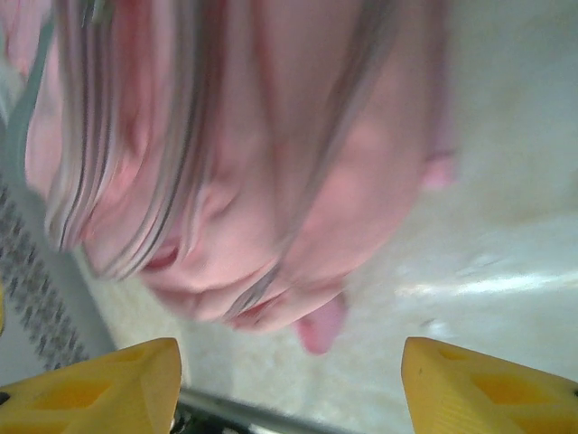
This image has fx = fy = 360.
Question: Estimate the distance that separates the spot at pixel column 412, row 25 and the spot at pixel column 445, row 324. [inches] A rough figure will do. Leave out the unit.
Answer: 6

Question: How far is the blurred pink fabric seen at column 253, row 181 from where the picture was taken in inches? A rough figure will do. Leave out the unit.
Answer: 6

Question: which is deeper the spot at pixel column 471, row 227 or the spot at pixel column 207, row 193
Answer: spot at pixel column 471, row 227

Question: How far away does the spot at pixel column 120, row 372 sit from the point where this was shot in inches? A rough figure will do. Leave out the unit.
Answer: 3

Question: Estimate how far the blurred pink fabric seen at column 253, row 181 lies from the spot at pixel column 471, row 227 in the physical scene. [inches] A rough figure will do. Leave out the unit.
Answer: 5

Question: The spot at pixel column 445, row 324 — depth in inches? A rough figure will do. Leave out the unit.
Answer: 8

